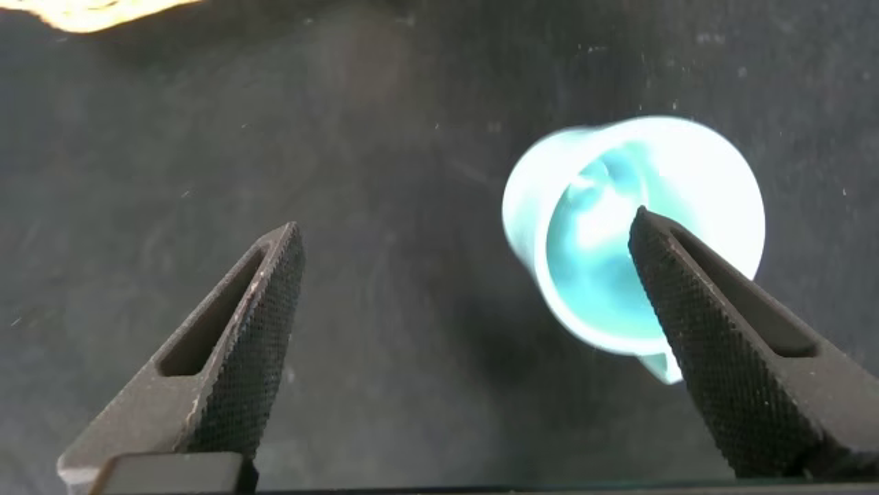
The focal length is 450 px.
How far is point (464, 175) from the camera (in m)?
0.230
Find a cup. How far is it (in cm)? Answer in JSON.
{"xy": [596, 179], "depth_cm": 22.2}
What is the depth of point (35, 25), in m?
0.204
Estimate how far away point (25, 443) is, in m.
0.257
